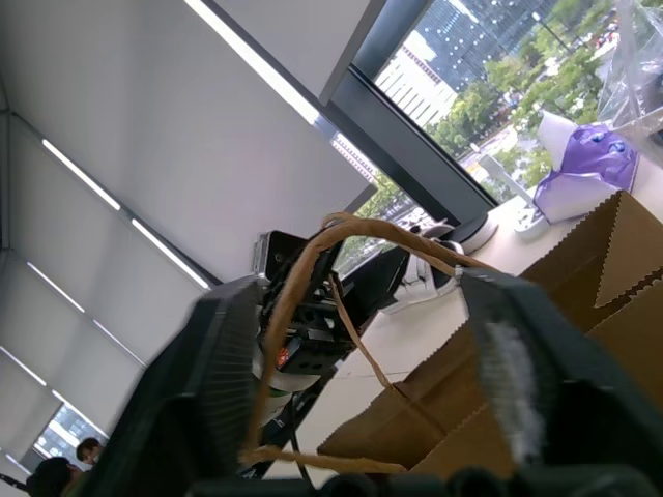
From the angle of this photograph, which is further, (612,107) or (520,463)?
(612,107)

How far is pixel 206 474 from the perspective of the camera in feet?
0.238

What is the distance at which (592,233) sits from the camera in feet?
0.550

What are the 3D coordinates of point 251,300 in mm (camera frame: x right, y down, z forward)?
(-19, 12, 100)

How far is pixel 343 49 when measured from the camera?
938 mm

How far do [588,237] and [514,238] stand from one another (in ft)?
1.614

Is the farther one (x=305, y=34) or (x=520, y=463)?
(x=305, y=34)

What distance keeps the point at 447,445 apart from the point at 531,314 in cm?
12.2

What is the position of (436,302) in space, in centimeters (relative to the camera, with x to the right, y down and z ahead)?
(17.7, 8.6, 66.3)

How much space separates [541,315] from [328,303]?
196mm

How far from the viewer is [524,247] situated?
58.0 cm

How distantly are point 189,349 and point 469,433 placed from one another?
138 millimetres

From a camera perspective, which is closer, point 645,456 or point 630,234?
point 645,456

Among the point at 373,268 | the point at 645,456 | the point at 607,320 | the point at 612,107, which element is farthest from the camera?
the point at 612,107

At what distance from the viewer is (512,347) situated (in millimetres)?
78

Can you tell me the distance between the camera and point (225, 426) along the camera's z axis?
74mm

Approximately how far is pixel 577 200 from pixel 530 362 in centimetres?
51.1

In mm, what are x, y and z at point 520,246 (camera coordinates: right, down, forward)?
(280, -4, 591)

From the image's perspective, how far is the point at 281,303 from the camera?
0.143 metres

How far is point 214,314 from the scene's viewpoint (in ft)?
0.268

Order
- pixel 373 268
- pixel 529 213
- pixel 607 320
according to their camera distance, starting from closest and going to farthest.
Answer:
pixel 607 320 < pixel 373 268 < pixel 529 213

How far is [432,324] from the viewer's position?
2.010 feet

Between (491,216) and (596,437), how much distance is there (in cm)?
70.1
